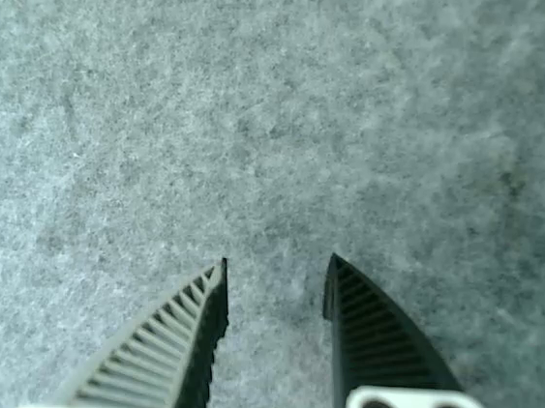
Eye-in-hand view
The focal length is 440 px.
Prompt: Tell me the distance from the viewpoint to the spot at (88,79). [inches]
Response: That's 5.4 in.

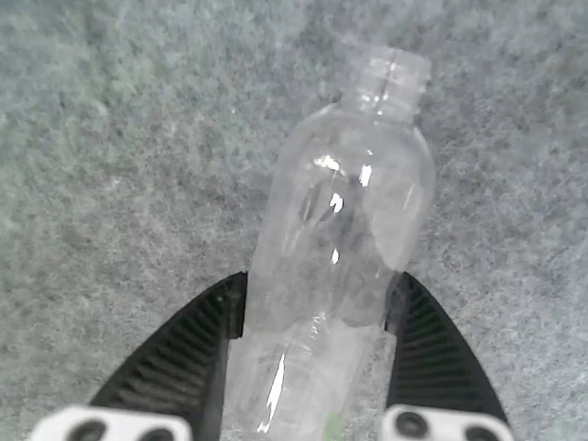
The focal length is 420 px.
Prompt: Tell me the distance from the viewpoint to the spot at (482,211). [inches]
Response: That's 5.4 in.

